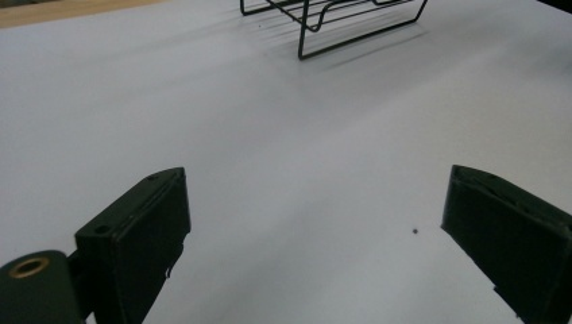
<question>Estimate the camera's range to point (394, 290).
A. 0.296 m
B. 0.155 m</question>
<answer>B</answer>
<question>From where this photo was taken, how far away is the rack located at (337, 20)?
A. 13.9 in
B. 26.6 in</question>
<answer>A</answer>
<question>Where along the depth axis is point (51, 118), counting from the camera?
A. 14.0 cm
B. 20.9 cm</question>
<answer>B</answer>
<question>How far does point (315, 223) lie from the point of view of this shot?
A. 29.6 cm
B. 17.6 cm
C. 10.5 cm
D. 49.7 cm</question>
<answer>B</answer>
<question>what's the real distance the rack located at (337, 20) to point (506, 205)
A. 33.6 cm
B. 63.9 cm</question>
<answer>A</answer>
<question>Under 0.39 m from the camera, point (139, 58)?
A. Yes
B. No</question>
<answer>A</answer>
